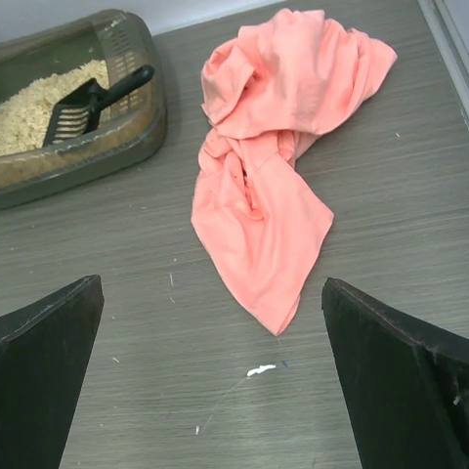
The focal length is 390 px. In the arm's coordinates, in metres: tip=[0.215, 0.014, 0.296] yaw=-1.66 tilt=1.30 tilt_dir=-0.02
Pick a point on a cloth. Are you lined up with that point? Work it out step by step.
Cloth: at (283, 83)
Where the gripper would land, going straight down: (278, 362)
Offset right in the image ≈ 0.033 m
Offset up in the image ≈ 0.288 m
Image right, in the arm's axes = (cos(yaw), sin(yaw)) = (cos(-1.66), sin(-1.66)) = (-0.089, -0.996)
Image up, in the arm's axes = (-sin(yaw), cos(yaw)) = (0.996, -0.089)
Move = offset right * image right + offset up * image up = 0.033 * (-0.089, -0.996) + 0.288 * (0.996, -0.089) = (0.284, -0.058) m
New position = tip + move = (0.215, 0.014) + (0.284, -0.058) = (0.499, -0.044) m
Length of the move = sqrt(0.284^2 + (-0.058)^2) = 0.290 m
Lined up (within 0.02 m)? 0.290 >= 0.02, so no
